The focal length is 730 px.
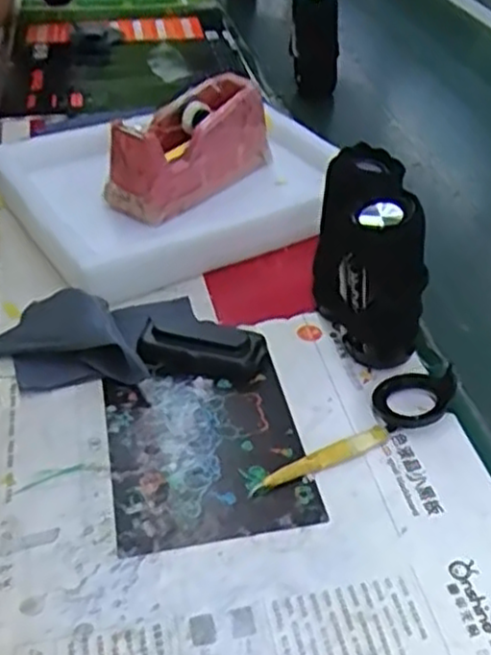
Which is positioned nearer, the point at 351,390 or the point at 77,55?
the point at 351,390

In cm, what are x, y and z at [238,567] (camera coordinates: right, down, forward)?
(-0.5, 15.9, 47.9)

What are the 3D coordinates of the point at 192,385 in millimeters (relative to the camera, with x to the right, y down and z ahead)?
(-44, 49, 614)

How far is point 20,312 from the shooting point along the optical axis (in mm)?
711

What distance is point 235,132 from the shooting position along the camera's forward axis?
83.0 centimetres

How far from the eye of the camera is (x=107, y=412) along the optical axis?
0.594 metres

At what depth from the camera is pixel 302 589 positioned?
46.5cm

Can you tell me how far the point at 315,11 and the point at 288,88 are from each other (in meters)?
0.139

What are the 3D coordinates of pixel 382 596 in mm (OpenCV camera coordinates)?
(88, 172, 458)

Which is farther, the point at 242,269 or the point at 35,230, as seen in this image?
the point at 35,230

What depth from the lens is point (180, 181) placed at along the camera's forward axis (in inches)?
31.00

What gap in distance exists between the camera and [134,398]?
607mm

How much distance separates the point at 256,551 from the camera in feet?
1.607

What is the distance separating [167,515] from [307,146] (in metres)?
0.586

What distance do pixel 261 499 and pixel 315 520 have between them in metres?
0.042

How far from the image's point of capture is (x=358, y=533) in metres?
0.498

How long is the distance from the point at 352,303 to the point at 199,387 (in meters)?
0.144

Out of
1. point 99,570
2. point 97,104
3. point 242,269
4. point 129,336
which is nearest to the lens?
point 99,570

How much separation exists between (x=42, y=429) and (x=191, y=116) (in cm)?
40.3

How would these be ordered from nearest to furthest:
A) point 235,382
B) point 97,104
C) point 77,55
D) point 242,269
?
point 235,382
point 242,269
point 97,104
point 77,55

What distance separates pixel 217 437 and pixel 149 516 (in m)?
0.089

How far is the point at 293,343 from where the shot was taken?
659mm

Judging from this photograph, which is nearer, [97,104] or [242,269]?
[242,269]
